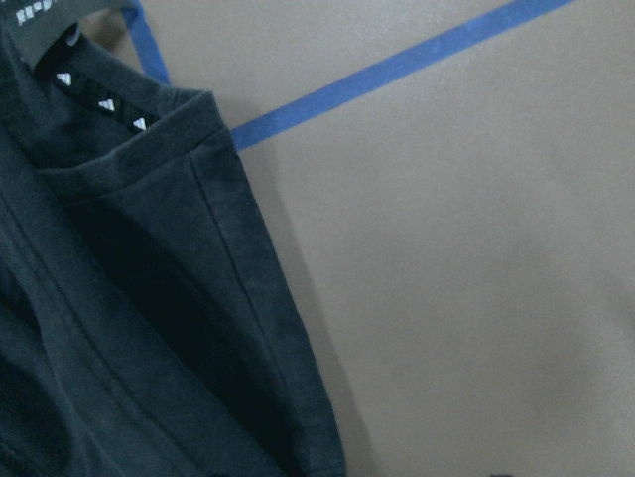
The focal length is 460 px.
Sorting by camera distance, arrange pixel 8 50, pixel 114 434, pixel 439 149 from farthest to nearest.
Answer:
pixel 8 50 → pixel 439 149 → pixel 114 434

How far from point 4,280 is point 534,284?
0.209 metres

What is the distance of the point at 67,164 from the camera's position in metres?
0.193

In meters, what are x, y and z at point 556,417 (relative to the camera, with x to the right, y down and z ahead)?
(0.082, 0.062, 0.157)

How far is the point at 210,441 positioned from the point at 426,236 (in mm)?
104

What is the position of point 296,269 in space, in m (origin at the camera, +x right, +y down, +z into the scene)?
(-0.009, 0.013, 0.177)

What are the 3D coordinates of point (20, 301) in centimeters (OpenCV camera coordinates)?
(-12.3, 2.7, 18.8)

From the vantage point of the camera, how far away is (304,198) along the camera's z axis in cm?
18.0

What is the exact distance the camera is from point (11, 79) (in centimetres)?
20.2

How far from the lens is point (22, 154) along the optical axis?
0.187m

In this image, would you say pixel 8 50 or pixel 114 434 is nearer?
pixel 114 434

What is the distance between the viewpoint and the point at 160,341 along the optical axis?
16.4cm

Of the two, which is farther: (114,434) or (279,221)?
(279,221)

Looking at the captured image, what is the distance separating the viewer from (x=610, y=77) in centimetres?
16.6

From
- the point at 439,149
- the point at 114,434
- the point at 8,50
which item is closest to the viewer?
the point at 114,434

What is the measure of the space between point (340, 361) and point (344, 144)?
0.083m

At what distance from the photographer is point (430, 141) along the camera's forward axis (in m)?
0.175

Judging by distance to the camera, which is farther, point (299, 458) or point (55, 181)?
point (55, 181)

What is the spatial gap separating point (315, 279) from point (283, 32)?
0.103m

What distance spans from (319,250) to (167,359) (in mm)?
67

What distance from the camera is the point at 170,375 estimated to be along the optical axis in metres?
0.159

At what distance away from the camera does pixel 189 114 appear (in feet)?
0.567

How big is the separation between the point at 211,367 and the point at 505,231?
0.120 meters
